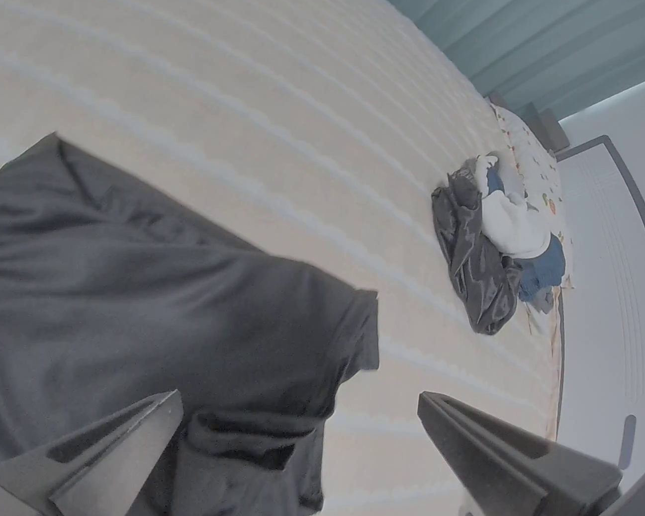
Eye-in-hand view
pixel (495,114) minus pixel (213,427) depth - 31.3 inches.
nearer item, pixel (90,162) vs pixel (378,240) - Pixel (90,162).
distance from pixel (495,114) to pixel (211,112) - 47.8 inches.
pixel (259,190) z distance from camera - 8.3 inches.
